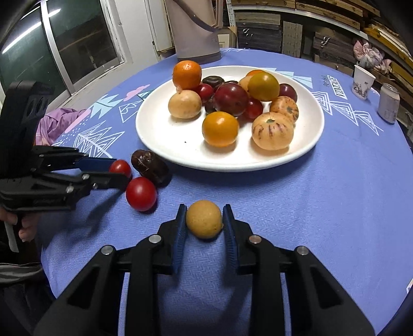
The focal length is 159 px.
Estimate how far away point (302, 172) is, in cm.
14.3
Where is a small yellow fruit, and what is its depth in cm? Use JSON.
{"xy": [203, 219], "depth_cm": 10.5}
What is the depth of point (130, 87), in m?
0.395
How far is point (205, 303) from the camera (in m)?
0.087
